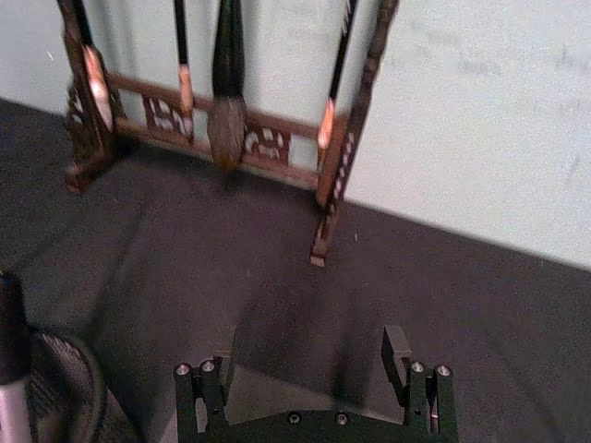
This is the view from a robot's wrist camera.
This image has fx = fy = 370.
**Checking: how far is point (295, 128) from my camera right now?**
30.2 centimeters

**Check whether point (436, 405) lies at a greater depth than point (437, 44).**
No

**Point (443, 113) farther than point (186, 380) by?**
17.9 centimeters

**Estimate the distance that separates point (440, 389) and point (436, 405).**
0.6 centimeters

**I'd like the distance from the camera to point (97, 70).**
30.6 centimeters

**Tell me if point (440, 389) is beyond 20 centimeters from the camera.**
No

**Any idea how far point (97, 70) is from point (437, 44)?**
27.9 centimeters

